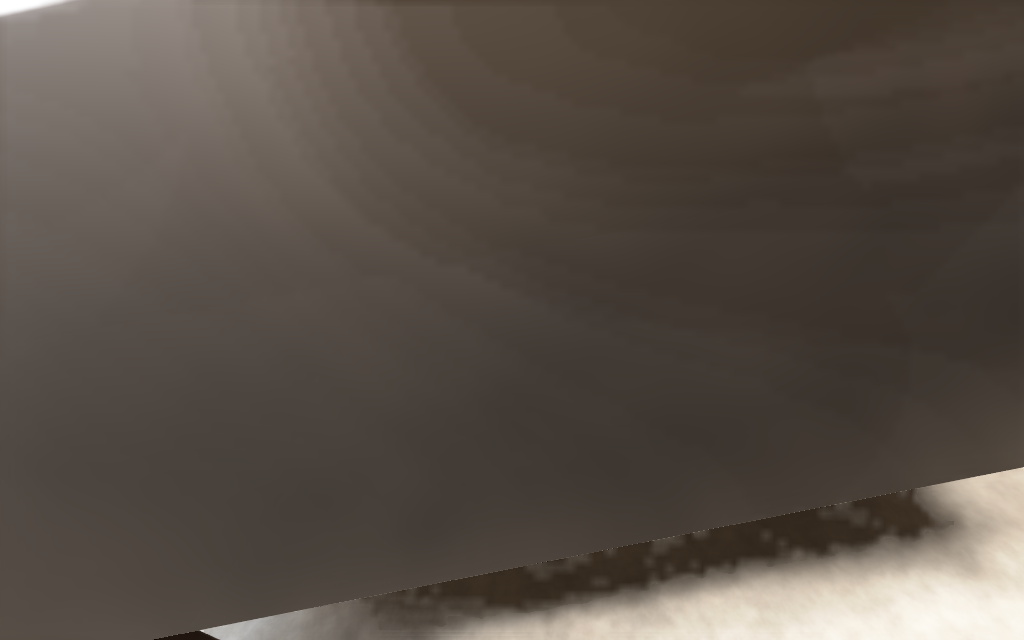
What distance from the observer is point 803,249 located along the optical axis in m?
0.279

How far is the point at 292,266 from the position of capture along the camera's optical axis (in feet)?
0.797

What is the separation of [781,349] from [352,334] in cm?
34.8

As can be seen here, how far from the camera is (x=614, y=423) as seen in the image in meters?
0.377

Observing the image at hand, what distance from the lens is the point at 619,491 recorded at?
456 millimetres

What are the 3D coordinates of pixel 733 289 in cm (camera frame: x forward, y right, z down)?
(29.4, 16.4, -2.3)

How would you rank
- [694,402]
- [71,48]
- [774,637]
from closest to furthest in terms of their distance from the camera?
[71,48] < [694,402] < [774,637]

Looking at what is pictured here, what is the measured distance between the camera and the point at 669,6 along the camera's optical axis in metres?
0.186

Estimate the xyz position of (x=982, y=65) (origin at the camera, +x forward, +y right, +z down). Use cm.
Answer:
(21.8, 25.8, -13.9)

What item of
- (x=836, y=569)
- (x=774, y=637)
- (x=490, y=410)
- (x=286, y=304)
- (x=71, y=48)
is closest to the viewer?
(x=71, y=48)

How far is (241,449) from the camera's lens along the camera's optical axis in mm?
338

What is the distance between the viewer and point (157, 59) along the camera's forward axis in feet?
0.578

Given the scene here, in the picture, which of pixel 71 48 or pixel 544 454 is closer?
pixel 71 48

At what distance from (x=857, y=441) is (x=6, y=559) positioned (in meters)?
0.903

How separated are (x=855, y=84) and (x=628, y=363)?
219mm

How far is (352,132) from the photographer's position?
0.202 metres

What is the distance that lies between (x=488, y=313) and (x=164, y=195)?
19.2 cm

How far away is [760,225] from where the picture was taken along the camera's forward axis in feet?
0.864

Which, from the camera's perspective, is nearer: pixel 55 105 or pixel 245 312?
pixel 55 105

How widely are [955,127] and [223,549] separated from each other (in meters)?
0.713

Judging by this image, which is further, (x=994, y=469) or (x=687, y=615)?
(x=687, y=615)

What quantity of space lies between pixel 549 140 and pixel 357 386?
225mm

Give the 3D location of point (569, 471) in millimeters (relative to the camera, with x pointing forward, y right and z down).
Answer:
(418, 61, 159)
